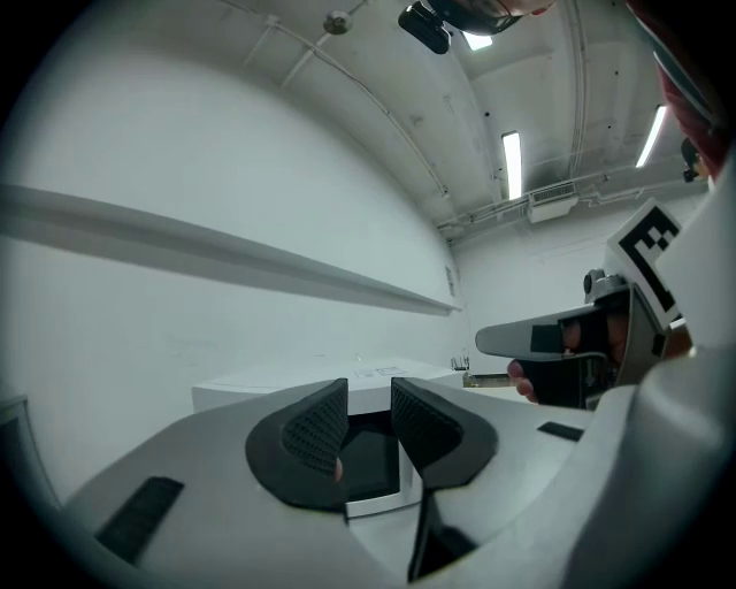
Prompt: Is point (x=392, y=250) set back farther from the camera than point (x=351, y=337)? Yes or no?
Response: Yes.

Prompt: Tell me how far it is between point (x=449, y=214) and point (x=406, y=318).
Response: They're about 2.34m apart.

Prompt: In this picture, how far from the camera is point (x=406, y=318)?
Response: 1.79m, roughly.

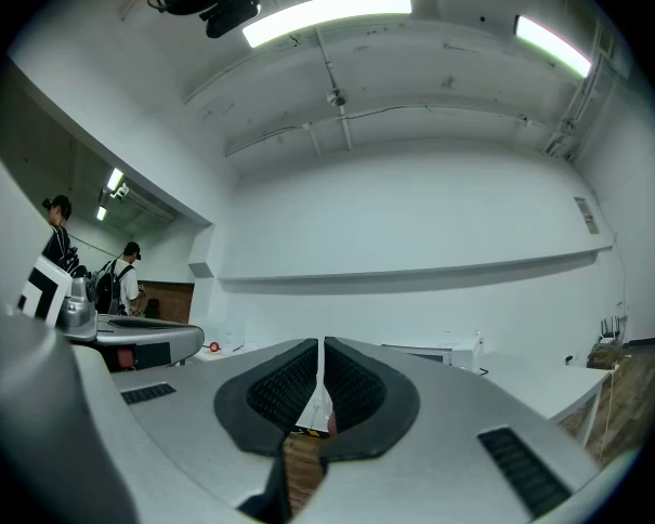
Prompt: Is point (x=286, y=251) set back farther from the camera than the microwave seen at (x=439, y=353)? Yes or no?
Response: Yes.

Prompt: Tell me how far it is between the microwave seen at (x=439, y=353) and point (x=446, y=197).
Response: They're about 1.40m apart.

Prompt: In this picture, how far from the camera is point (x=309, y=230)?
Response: 1.54m, roughly.

